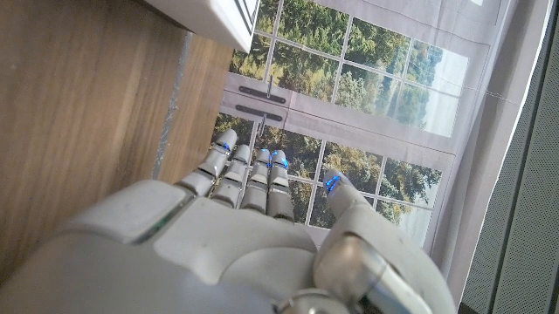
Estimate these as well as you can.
> The point at (359, 78) is how far from the point at (69, 195) (meters)? Roughly is fine.
About 0.61 metres
> The point at (350, 135) is how far from the point at (427, 216) (meters)? Roughly is fine.
About 0.35 metres
> The point at (374, 144) is how far from the point at (161, 84) (meters)? Roughly is fine.
About 0.55 metres
> Is it the case that the point at (69, 195) lies farther from the camera than the point at (507, 218)?
No
> Out of the point at (350, 135) and the point at (161, 84), which is closer in?
The point at (161, 84)
